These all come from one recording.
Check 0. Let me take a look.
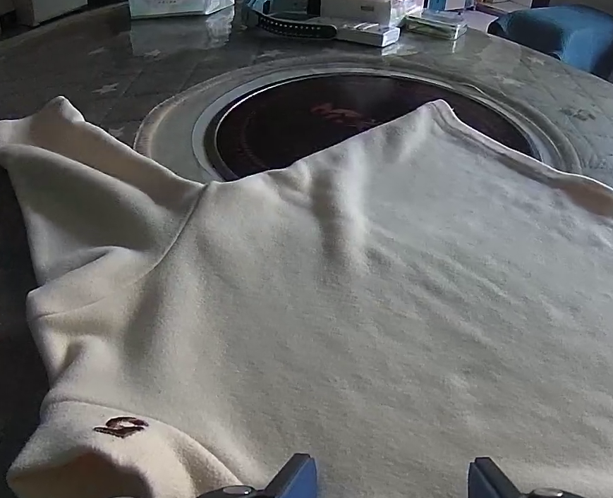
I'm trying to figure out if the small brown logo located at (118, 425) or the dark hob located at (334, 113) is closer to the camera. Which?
The small brown logo.

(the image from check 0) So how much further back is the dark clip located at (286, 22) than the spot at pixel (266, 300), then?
That's about 30.4 centimeters.

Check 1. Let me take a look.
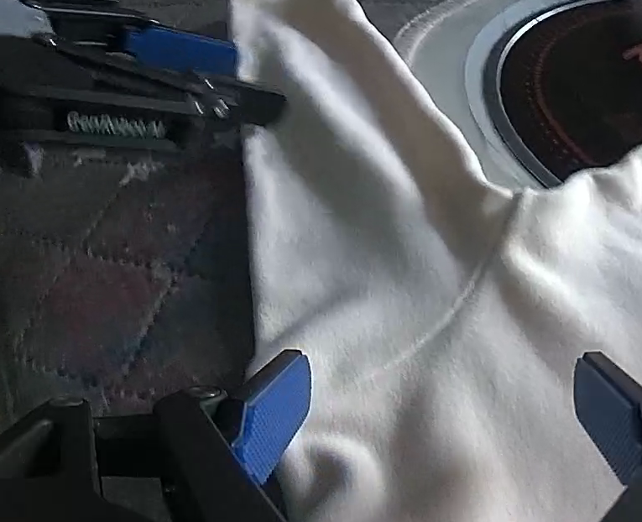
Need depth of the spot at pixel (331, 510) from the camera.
15.5 centimeters, roughly.

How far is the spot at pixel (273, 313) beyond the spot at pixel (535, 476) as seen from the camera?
About 5.2 centimeters further away.

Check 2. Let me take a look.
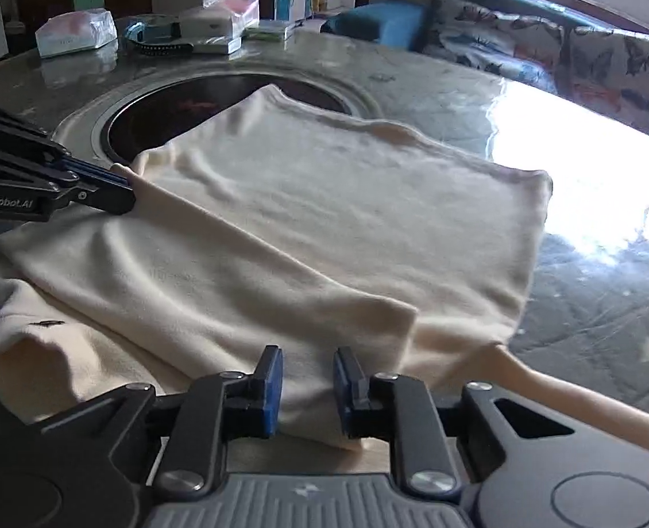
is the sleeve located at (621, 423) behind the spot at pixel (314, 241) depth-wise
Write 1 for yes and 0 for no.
0

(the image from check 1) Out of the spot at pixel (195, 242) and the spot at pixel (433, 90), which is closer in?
The spot at pixel (195, 242) is nearer.

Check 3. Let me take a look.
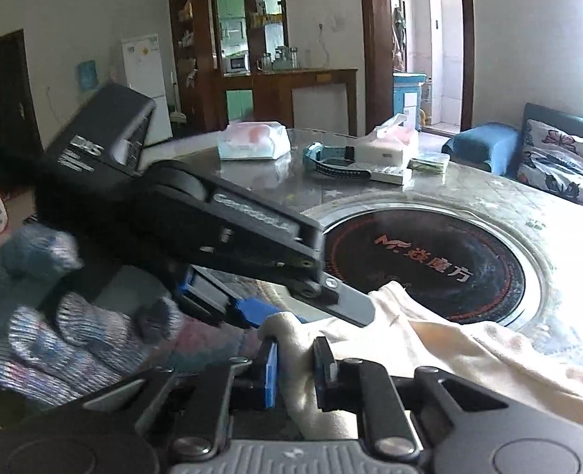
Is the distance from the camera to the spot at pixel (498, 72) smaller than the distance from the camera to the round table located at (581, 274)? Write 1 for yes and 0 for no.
0

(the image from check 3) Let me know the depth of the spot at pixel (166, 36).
Roughly 388.2 centimeters.

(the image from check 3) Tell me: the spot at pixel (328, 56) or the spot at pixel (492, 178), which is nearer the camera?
Looks like the spot at pixel (492, 178).

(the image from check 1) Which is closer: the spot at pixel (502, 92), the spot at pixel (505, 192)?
It looks like the spot at pixel (505, 192) is nearer.

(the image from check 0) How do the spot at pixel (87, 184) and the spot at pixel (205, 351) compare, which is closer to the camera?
I'd say the spot at pixel (205, 351).

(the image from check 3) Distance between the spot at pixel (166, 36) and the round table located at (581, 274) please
They're about 495.1 centimeters apart.

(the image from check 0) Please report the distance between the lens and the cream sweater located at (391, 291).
It's about 22.8 centimeters away.

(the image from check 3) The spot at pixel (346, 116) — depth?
Somewhere near 260.9 centimeters.

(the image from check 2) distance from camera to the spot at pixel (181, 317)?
It's roughly 19.2 centimeters from the lens.

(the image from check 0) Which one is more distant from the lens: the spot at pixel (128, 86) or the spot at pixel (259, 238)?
Looks like the spot at pixel (128, 86).

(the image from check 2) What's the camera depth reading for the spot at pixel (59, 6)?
276.6 centimeters, roughly.

